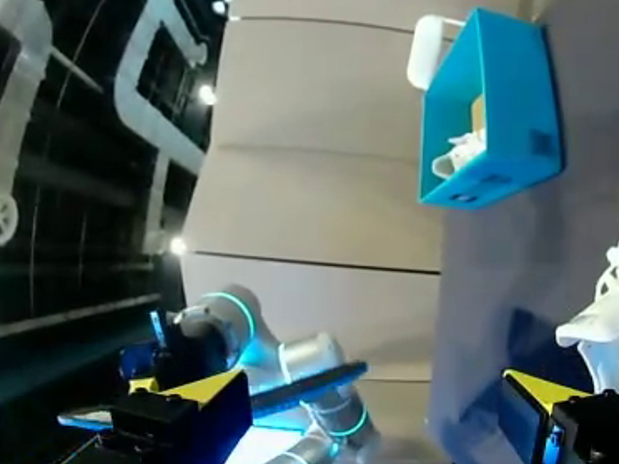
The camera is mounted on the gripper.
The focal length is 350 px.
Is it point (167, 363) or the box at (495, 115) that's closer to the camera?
point (167, 363)
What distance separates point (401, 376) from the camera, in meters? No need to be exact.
roughly 1.95 m
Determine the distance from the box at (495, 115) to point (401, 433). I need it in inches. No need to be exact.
roughly 82 in
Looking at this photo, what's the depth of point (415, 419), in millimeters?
roughly 1926 mm
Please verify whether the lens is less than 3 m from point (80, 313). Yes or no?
no
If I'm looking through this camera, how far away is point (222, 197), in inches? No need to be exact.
roughly 75 in
